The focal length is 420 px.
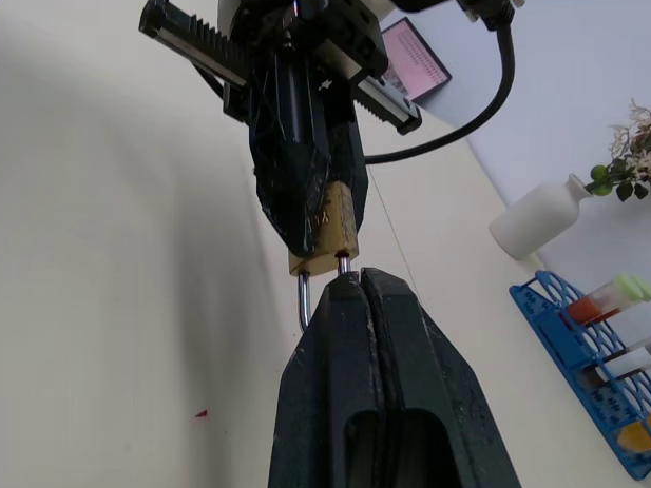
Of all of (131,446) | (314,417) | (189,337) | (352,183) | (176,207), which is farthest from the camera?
(176,207)

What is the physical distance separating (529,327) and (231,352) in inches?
19.23

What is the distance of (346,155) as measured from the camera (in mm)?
145

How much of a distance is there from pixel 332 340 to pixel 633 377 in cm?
62.9

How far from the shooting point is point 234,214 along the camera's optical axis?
12.91 inches

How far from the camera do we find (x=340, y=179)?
0.450 ft

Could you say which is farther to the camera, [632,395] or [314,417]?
[632,395]

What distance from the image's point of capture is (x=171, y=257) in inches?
10.33

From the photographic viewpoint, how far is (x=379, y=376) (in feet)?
0.211

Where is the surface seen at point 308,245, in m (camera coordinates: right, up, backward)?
(-0.005, 0.000, -0.124)

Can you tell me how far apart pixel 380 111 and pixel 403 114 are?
1.2cm

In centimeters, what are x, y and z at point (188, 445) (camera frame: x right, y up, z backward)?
(-6.6, -9.8, -19.7)

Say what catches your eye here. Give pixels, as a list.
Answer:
- silvery shackle (303, 305)

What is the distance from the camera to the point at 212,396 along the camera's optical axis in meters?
0.221

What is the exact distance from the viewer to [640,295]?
531 millimetres

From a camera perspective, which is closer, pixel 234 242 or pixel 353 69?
pixel 353 69

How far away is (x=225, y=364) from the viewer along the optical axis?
0.784ft

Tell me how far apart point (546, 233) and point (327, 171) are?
64.5 cm
